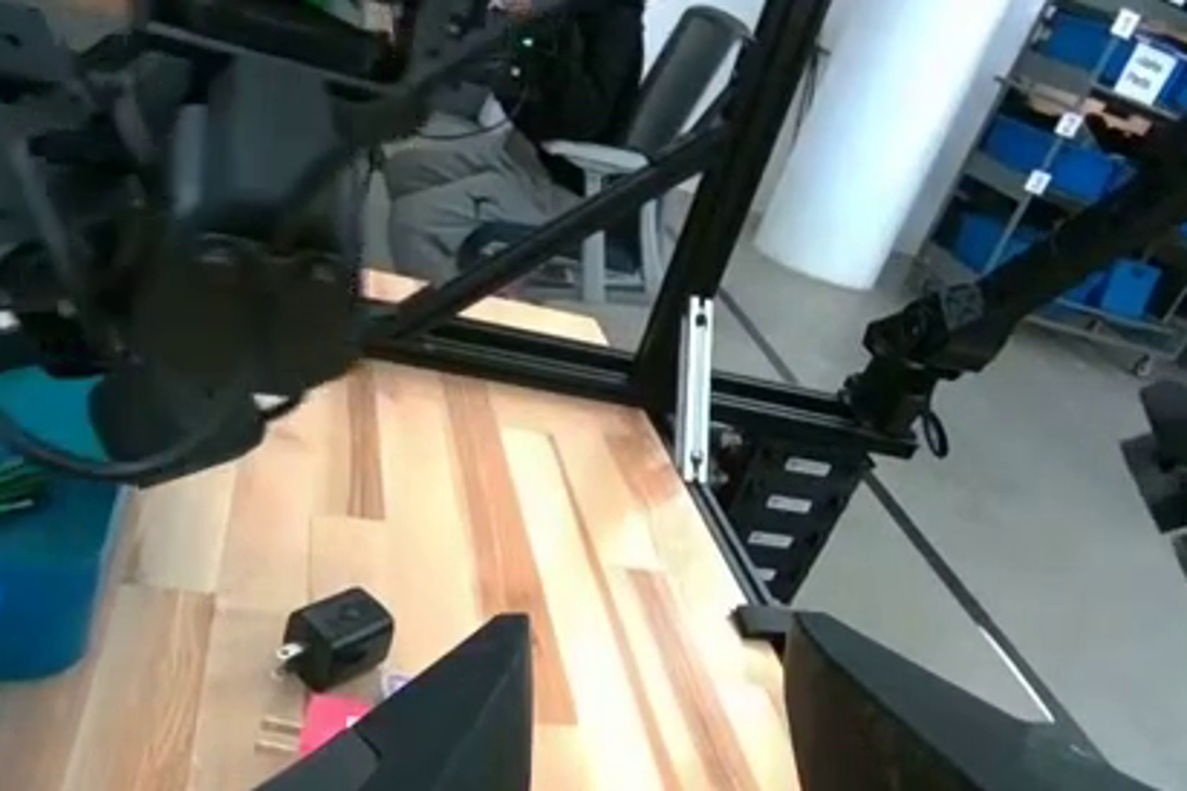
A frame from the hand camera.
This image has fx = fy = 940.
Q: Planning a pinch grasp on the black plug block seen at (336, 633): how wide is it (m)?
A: Around 0.051 m, I'd say.
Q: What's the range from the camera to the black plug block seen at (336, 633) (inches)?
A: 16.5 in.
